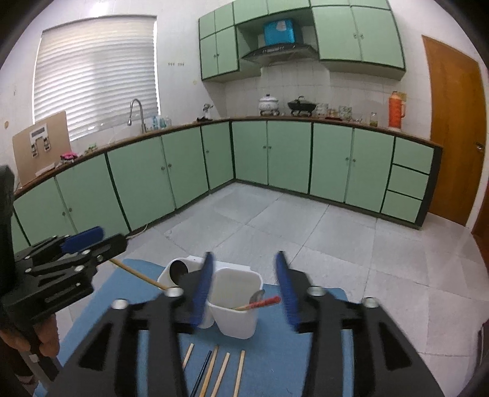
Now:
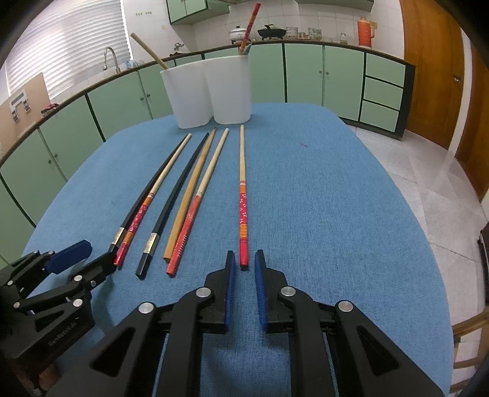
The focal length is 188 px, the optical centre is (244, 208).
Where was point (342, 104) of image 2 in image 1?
[366, 194]
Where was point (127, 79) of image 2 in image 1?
[149, 144]
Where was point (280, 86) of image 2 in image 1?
[305, 171]
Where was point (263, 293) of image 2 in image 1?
on the gripper
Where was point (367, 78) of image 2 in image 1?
[394, 166]
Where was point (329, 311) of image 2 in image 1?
on the gripper
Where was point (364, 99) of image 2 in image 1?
[388, 189]
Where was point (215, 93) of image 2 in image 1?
[221, 322]
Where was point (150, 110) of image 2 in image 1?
[170, 182]
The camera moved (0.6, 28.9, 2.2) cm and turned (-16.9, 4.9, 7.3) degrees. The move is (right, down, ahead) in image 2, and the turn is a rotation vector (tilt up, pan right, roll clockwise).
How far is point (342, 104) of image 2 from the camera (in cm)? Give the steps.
Same point in image 1: (366, 194)
Lens distortion: too large to triangulate
Depth ≈ 134.0 cm
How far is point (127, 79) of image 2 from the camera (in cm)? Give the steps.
Same point in image 1: (149, 144)
Lens distortion: too large to triangulate
Depth ≈ 101.2 cm
